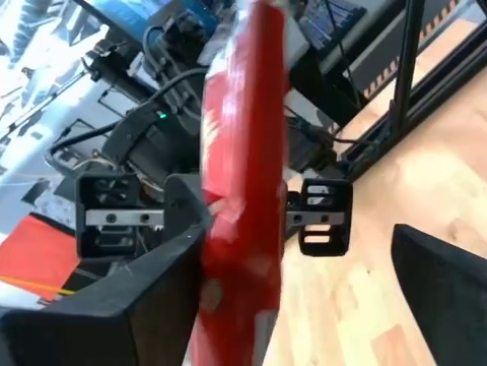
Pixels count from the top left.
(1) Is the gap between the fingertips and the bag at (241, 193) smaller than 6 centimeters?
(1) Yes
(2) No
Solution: (1)
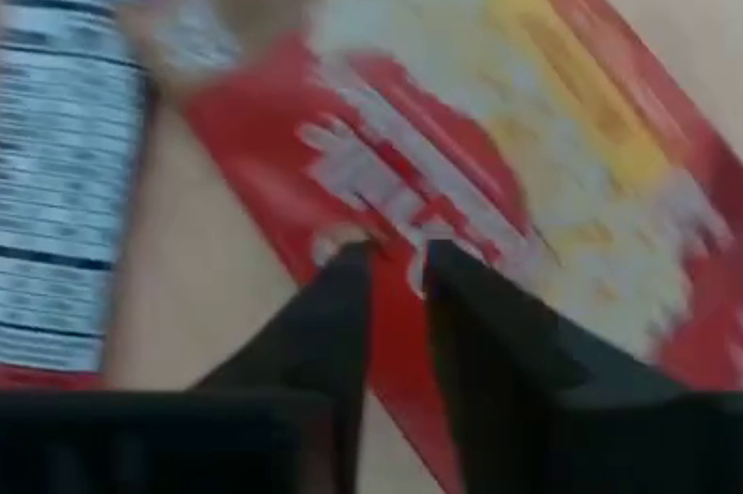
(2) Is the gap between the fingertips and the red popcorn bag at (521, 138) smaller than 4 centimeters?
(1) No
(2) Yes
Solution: (1)
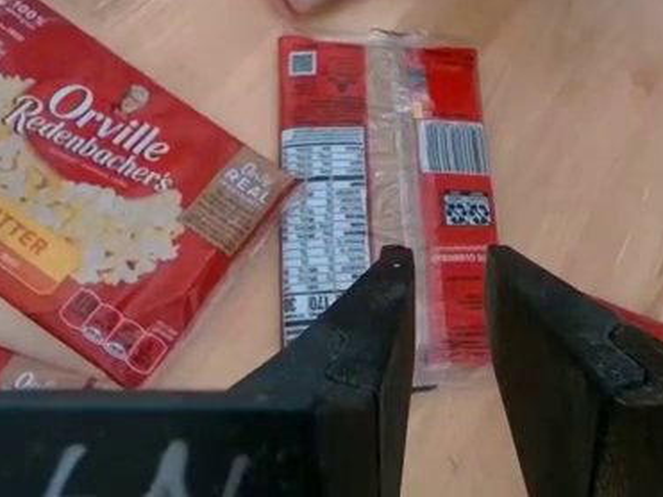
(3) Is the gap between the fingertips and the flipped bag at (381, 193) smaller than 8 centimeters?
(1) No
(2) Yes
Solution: (1)
